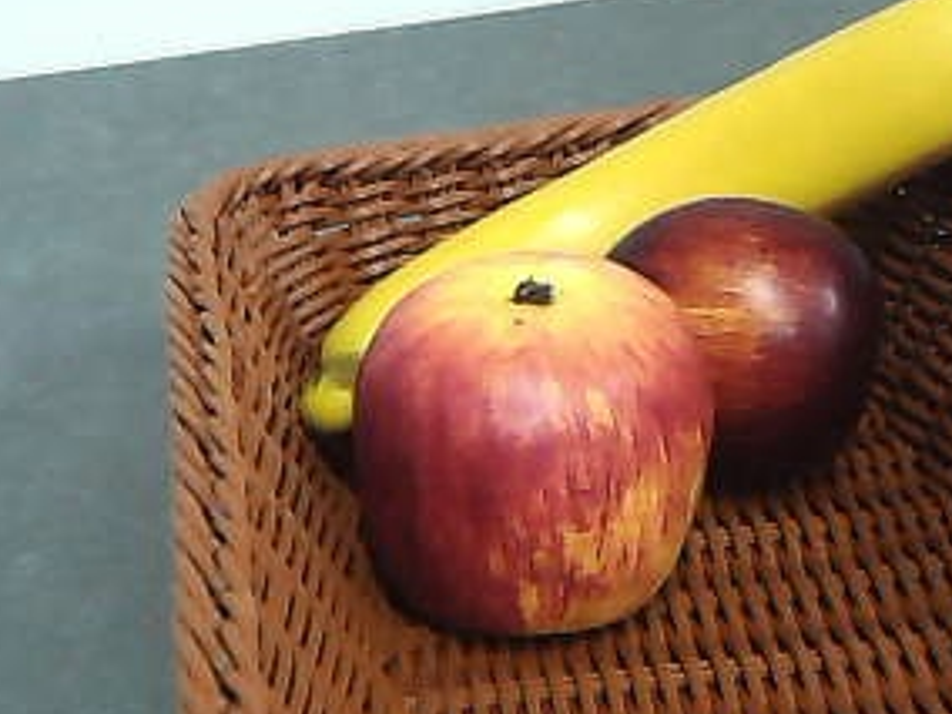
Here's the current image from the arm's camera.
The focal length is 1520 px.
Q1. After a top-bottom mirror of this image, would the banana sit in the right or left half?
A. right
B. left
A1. A

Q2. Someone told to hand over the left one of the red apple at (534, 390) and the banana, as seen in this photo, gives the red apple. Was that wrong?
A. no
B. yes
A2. A

